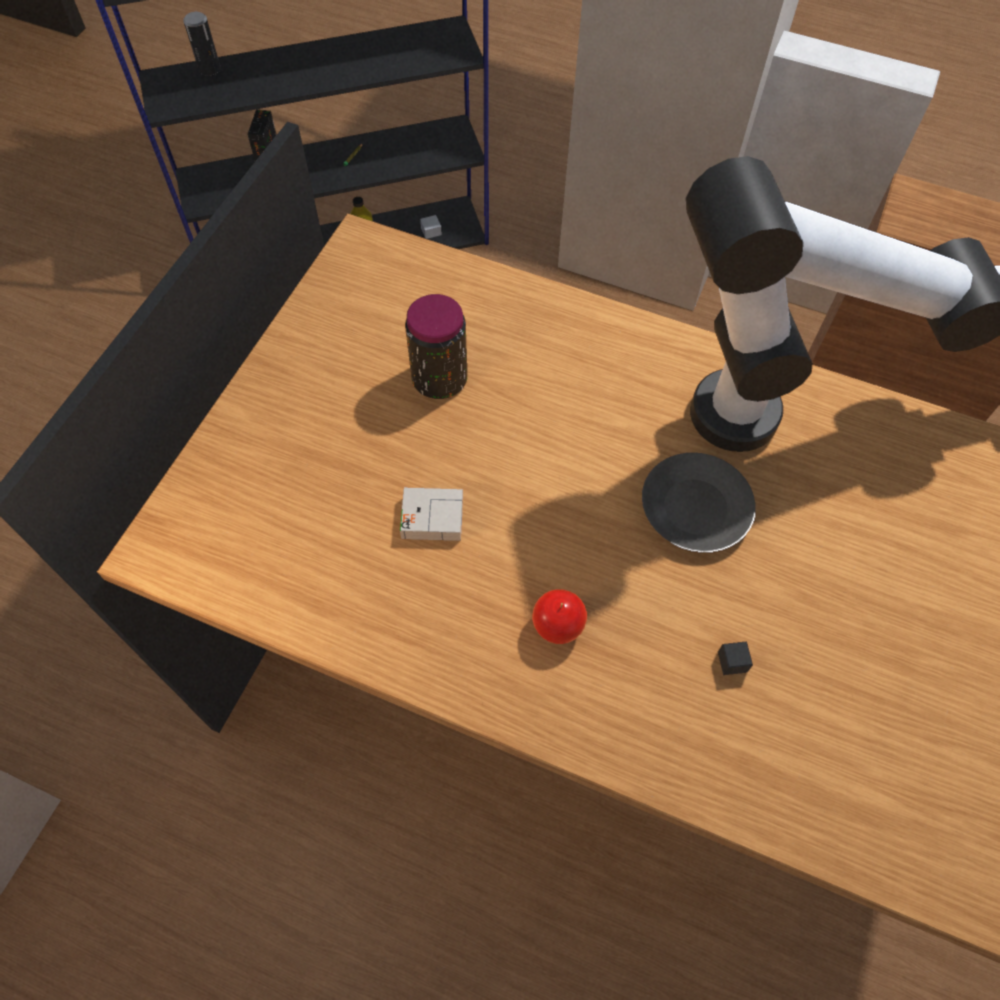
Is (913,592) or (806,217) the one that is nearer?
(806,217)

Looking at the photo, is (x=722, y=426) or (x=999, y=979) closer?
(x=722, y=426)

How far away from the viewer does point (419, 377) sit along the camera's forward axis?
4.459 feet

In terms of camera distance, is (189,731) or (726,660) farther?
(189,731)

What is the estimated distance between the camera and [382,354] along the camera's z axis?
143.8 centimetres

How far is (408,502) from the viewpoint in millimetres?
1282

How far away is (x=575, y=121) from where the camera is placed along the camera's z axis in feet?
7.479

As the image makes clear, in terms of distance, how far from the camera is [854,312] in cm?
212.0

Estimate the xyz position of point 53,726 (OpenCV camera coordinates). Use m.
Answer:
(-0.997, 0.506, 2.063)

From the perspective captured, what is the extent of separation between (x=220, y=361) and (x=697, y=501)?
2.601 feet

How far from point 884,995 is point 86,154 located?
3.149 m

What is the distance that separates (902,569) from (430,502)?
65.6 cm

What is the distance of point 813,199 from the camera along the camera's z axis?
236.1 centimetres

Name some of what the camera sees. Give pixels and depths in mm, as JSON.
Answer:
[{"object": "box", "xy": [432, 514], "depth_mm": 1273}, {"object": "plate", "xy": [698, 502], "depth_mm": 1312}]

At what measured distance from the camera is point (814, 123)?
2.188 m

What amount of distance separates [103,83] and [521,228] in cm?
154.7

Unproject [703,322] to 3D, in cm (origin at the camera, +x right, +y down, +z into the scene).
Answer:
(58.2, -50.7, 264.1)

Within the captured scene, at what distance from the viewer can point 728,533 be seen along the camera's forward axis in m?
1.279
